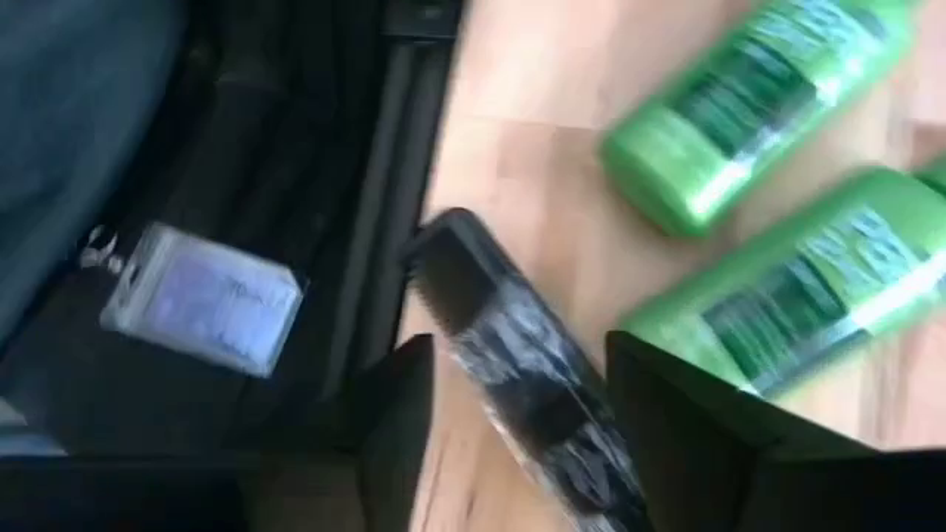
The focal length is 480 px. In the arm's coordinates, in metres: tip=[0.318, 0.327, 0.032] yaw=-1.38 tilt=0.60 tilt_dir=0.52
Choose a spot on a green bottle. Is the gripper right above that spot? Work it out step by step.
Green bottle: pixel (733, 113)
Spot straight below the gripper: (536, 349)
Gap right in the picture ≈ 0.052 m
Gap up in the picture ≈ 0.059 m
Picture right, in the arm's axes = (cos(yaw), sin(yaw)) = (cos(-1.38), sin(-1.38)) = (0.190, -0.982)
Picture up, in the arm's axes = (-sin(yaw), cos(yaw)) = (0.982, 0.190)
Move = gap right · picture right + gap up · picture up = 0.052 · (0.190, -0.982) + 0.059 · (0.982, 0.190) = (0.068, -0.040) m
Goal = tip + move = (0.318, 0.327) + (0.068, -0.040) = (0.386, 0.287) m
Distance to move = √(0.068² + (-0.040)²) = 0.079 m
Lined up (within 0.02 m)? 0.079 ≥ 0.02, so no
